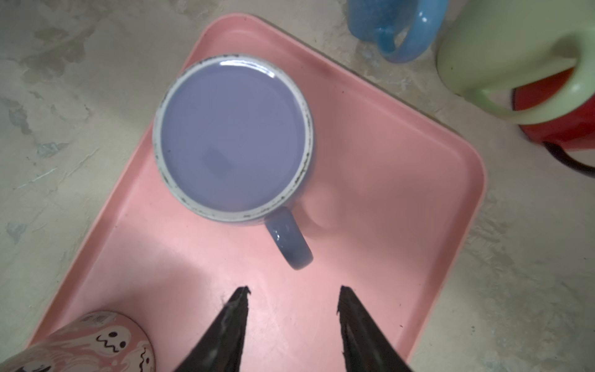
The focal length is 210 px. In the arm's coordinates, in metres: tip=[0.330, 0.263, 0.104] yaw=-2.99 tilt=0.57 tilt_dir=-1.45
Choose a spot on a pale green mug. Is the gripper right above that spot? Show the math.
Pale green mug: pixel (511, 42)
Spot straight below the gripper: (289, 256)
Offset right in the picture ≈ 0.134 m
Offset up in the picture ≈ 0.134 m
Picture right, in the arm's axes = (cos(yaw), sin(yaw)) = (cos(-2.99), sin(-2.99)) = (-0.989, -0.151)
Picture up, in the arm's axes = (-sin(yaw), cos(yaw)) = (0.151, -0.989)
Move = offset right × picture right + offset up × picture up = 0.134 × (-0.989, -0.151) + 0.134 × (0.151, -0.989) = (-0.112, -0.153) m
New position = tip + move = (0.330, 0.263) + (-0.112, -0.153) = (0.218, 0.110) m
Distance to move = √((-0.112)² + (-0.153)²) = 0.190 m
Lined up (within 0.02 m)? 0.190 ≥ 0.02, so no
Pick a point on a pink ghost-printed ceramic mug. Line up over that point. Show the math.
Pink ghost-printed ceramic mug: pixel (102, 343)
Spot straight below the gripper: (289, 256)
Offset right in the picture ≈ -0.131 m
Offset up in the picture ≈ -0.049 m
Picture right, in the arm's axes = (cos(yaw), sin(yaw)) = (cos(-2.99), sin(-2.99)) = (-0.989, -0.151)
Picture up, in the arm's axes = (-sin(yaw), cos(yaw)) = (0.151, -0.989)
Move = offset right × picture right + offset up × picture up = -0.131 × (-0.989, -0.151) + (-0.049) × (0.151, -0.989) = (0.122, 0.068) m
New position = tip + move = (0.330, 0.263) + (0.122, 0.068) = (0.452, 0.331) m
Distance to move = √(0.122² + 0.068²) = 0.140 m
Already lined up (within 0.02 m)? 0.140 ≥ 0.02, so no
